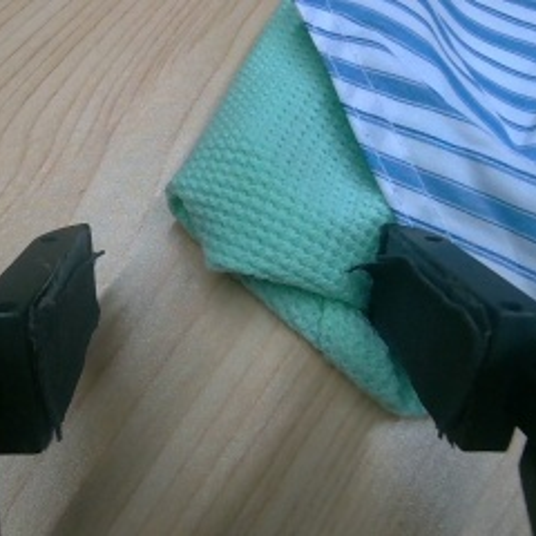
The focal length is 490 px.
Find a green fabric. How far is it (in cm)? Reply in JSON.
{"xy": [275, 197], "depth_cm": 8.7}
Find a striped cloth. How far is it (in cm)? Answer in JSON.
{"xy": [505, 94], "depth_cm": 10.9}
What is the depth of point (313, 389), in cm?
10.0
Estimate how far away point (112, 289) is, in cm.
10.9
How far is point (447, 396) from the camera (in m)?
0.070
